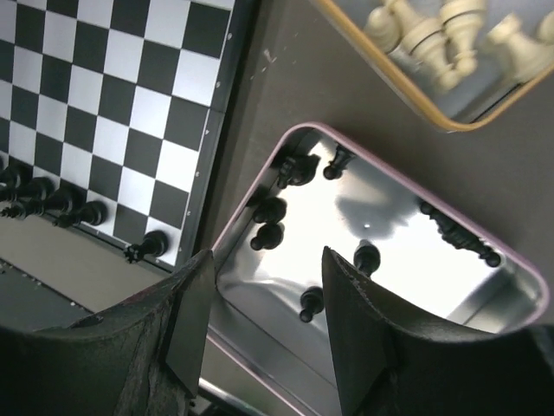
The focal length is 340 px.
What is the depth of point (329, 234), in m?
0.272
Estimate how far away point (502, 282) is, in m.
0.240
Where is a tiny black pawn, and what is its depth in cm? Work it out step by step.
Position in the image: (272, 210)
Edges: (269, 198), (269, 222)
Size in pixels = 222 - 198 = 24 px
True size ~ 2.0 cm
Distance from the camera = focal length * true size / size in pixels = 340 * 2.0 / 24 = 28.3 cm
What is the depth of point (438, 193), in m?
0.244
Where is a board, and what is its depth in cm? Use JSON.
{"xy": [116, 86], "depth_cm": 28.8}
